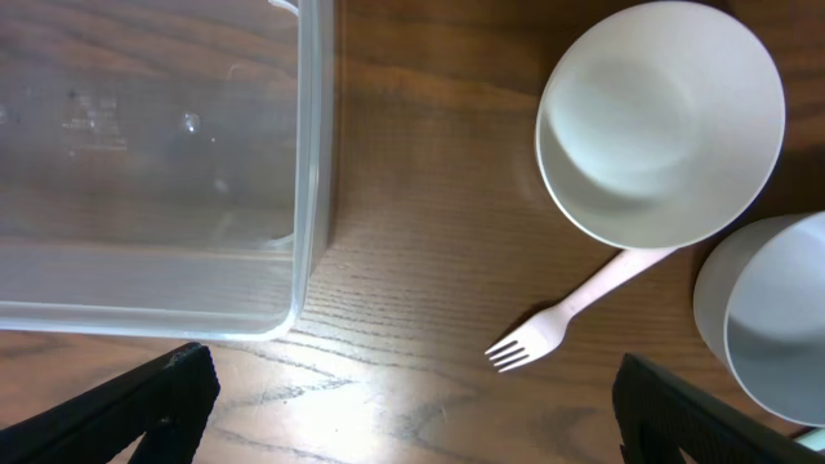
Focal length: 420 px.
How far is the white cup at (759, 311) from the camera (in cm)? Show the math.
Physical span ≈ 10.1 cm
Opposite edges: (759, 222), (759, 402)
Apparent span = 402 - 222 = 180 px
Distance = focal length · physical span / apparent span = 420 · 10.1 / 180 = 23.6 cm
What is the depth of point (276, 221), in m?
0.262
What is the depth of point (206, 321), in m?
0.176
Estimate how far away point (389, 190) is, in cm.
25.8
